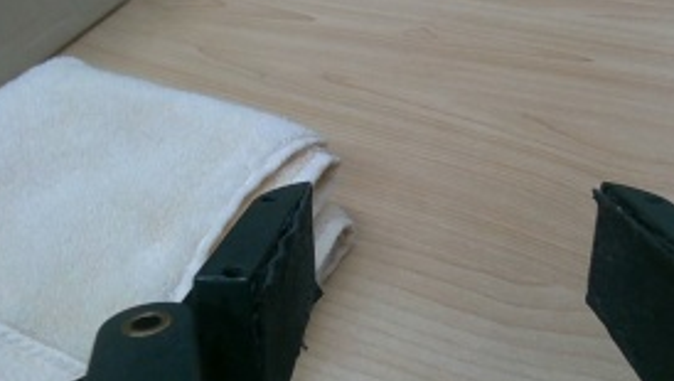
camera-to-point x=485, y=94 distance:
277 millimetres
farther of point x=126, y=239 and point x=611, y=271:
point x=126, y=239
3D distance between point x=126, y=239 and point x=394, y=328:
98 millimetres
